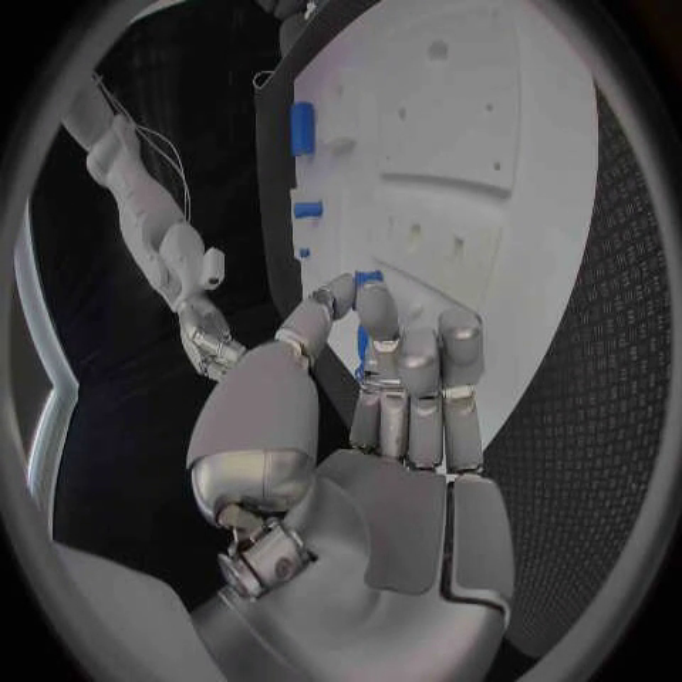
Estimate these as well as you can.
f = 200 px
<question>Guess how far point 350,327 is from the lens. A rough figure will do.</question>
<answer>27cm or so.</answer>
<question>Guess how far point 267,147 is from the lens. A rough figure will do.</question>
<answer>38cm or so.</answer>
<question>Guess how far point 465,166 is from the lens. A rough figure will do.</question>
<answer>9cm or so.</answer>
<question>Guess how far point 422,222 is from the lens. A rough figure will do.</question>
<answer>13cm or so.</answer>
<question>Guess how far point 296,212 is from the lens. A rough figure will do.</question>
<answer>22cm or so.</answer>
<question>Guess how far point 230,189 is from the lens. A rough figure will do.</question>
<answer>62cm or so.</answer>
